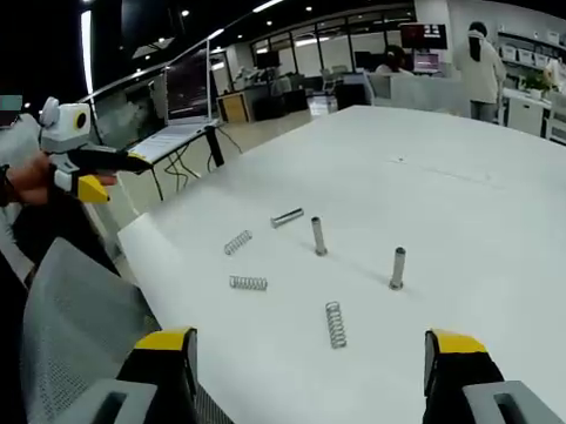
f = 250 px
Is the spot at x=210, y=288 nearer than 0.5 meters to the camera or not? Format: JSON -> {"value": true}
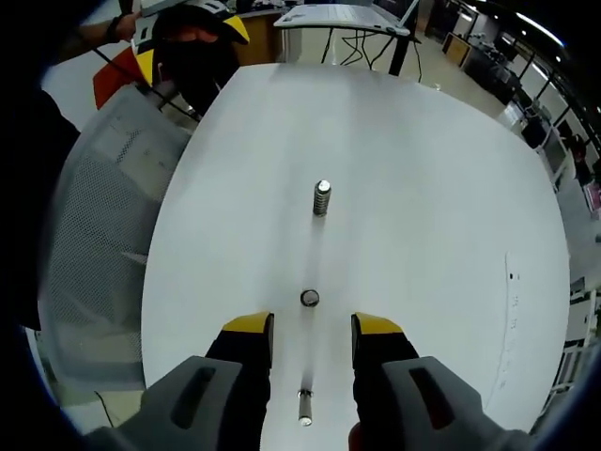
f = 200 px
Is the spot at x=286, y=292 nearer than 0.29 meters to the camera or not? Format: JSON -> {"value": true}
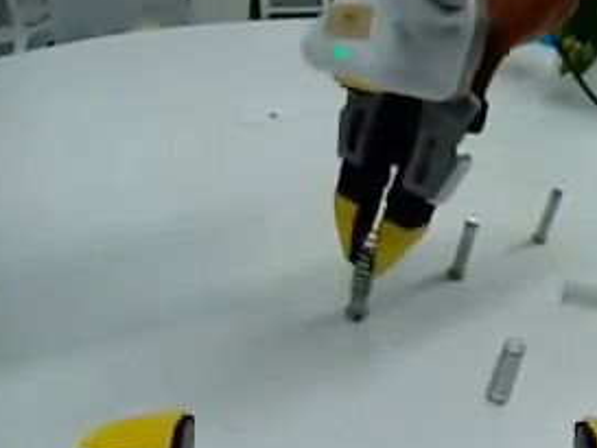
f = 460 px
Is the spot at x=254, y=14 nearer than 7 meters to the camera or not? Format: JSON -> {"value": true}
